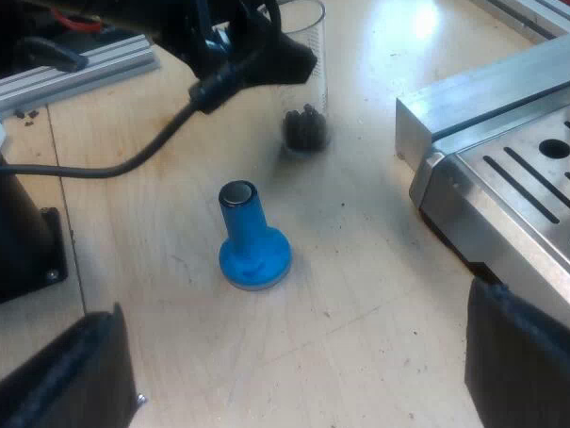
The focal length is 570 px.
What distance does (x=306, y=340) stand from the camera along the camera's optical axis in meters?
0.358

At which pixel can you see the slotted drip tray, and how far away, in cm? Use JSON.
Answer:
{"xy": [535, 177], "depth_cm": 34.9}

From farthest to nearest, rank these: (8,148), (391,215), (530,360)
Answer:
(8,148), (391,215), (530,360)

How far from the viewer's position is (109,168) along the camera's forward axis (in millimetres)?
491

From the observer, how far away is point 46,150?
0.531 m

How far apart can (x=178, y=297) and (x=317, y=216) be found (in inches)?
4.62

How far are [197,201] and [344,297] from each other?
15.1cm

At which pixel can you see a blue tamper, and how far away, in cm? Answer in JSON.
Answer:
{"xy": [252, 243], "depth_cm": 37.6}

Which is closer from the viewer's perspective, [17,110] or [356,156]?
[356,156]

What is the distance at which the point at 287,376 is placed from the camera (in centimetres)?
34.3

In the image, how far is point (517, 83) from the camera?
0.424 metres

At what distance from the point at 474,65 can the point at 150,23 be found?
31.9 cm

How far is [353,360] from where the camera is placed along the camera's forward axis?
0.344m

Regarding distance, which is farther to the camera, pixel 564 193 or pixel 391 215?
pixel 391 215

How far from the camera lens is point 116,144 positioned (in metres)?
0.524

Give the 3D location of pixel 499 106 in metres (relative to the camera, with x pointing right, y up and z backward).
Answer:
(0.151, 0.076, -0.409)

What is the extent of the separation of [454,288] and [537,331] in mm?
295

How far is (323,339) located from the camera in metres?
0.357

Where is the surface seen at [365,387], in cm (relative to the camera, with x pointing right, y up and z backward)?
(4.6, -10.0, -33.1)

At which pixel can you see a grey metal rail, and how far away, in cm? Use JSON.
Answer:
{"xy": [102, 65], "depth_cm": 58.3}
